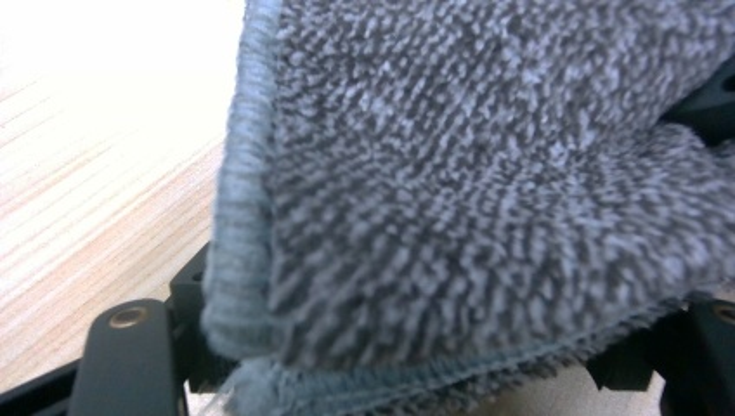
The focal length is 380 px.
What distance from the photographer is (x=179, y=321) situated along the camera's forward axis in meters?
0.068

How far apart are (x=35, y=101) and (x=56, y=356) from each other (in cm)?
10.1

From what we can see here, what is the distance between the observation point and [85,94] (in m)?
0.143

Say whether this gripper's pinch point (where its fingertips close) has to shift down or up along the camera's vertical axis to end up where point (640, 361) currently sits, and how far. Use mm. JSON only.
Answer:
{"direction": "down", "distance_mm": 19}

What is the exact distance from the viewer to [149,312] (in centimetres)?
6.6

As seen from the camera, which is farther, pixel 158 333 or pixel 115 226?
pixel 115 226

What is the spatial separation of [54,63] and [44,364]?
0.123 m

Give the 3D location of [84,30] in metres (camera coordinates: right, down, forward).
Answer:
(-0.123, -0.077, 0.162)

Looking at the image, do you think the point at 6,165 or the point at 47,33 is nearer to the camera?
the point at 6,165

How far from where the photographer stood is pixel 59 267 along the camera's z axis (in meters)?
0.108

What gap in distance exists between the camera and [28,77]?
0.483 ft

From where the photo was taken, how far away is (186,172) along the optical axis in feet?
0.409

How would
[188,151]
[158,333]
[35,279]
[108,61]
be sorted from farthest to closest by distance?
[108,61] → [188,151] → [35,279] → [158,333]

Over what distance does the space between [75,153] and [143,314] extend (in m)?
0.096

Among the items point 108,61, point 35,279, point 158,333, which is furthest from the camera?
point 108,61

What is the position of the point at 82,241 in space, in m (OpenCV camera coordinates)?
(-0.086, 0.010, 0.112)

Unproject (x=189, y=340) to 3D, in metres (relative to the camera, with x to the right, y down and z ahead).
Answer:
(-0.032, 0.024, 0.067)

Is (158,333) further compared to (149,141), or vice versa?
(149,141)

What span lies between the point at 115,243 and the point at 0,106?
0.082 m

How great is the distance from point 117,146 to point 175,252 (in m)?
0.050

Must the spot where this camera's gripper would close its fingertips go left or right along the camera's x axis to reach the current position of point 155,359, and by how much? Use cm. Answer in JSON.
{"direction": "left", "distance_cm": 4.1}

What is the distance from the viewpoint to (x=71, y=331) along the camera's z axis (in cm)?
9.9

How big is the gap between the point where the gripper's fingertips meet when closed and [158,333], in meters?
0.070

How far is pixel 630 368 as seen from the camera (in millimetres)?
66

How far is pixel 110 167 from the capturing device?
12.6cm

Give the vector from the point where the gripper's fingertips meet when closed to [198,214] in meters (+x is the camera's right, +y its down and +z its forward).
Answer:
(-0.062, -0.006, 0.003)

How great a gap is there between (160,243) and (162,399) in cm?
7.3
